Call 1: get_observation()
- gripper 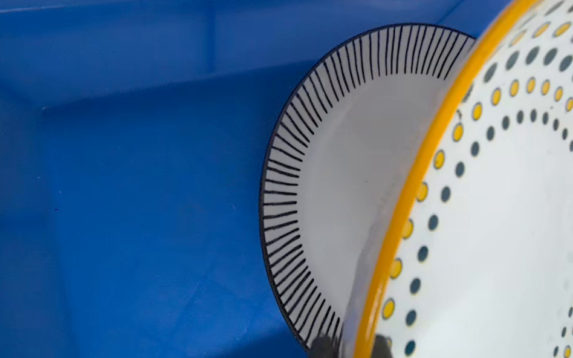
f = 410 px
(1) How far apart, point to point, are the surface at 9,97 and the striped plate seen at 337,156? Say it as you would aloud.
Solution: One hundred sixty-three millimetres
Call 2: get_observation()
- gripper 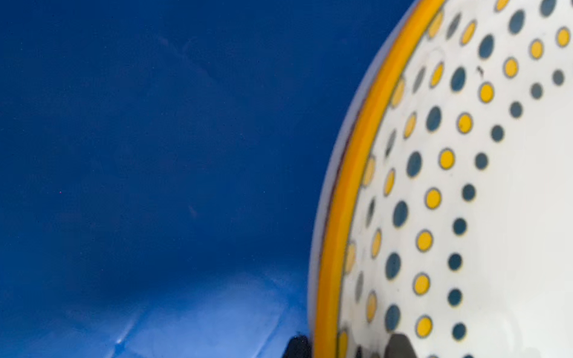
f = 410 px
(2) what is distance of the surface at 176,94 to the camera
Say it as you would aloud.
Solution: One hundred twenty-one millimetres
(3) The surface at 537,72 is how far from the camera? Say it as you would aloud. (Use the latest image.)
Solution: One hundred eight millimetres
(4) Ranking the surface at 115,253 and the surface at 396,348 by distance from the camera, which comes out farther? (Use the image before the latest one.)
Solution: The surface at 115,253
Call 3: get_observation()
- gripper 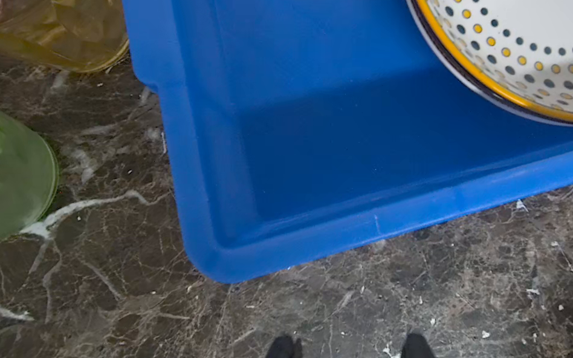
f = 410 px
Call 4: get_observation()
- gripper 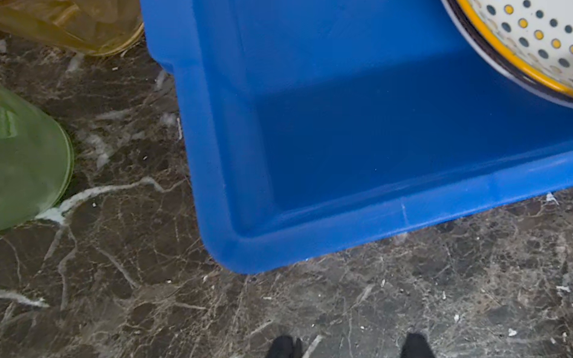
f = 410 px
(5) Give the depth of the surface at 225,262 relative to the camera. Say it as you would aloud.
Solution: One hundred fifty-three millimetres
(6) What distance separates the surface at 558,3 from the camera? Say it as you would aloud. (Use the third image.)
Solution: Two hundred eighteen millimetres
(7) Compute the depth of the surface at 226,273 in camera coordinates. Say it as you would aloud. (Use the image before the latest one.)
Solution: One hundred sixty-three millimetres
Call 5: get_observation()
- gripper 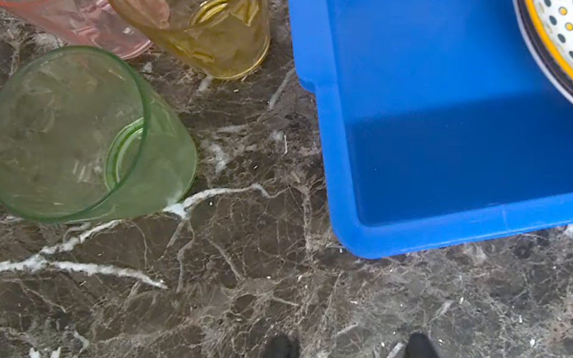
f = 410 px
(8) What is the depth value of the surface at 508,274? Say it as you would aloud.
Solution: Two hundred forty-eight millimetres
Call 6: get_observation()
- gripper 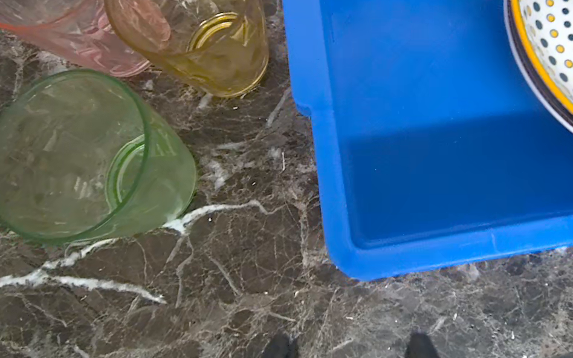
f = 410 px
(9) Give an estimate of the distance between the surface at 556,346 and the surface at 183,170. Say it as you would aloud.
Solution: Two hundred fifty-five millimetres
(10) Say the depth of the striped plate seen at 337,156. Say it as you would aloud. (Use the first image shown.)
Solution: Two hundred thirty-eight millimetres
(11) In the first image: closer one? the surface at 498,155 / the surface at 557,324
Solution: The surface at 498,155
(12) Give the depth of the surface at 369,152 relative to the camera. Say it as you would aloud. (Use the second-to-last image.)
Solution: Two hundred seventy millimetres
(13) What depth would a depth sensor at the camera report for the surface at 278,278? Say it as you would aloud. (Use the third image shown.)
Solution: Two hundred fifty-eight millimetres
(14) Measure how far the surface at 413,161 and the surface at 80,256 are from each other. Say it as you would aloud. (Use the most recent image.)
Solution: Two hundred thirty-eight millimetres
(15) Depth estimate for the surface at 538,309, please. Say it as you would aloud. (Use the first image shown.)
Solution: One hundred sixty-five millimetres
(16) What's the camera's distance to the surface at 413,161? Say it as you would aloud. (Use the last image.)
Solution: Two hundred seventy-two millimetres
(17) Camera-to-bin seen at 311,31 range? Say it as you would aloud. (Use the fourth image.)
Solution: Two hundred forty-six millimetres
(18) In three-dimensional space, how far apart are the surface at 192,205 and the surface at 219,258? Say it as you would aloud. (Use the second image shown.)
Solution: Seventeen millimetres
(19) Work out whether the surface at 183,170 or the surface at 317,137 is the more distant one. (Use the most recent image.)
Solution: The surface at 183,170
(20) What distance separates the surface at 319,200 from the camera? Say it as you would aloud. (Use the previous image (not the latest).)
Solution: Two hundred seventy-nine millimetres
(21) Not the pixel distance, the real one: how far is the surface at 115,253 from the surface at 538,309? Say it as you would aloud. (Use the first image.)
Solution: Two hundred eleven millimetres
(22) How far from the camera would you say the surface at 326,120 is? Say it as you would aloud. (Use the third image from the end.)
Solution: Two hundred forty-three millimetres
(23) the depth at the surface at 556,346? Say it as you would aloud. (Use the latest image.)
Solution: Two hundred forty-four millimetres
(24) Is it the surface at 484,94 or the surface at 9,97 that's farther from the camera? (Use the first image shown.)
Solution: The surface at 9,97
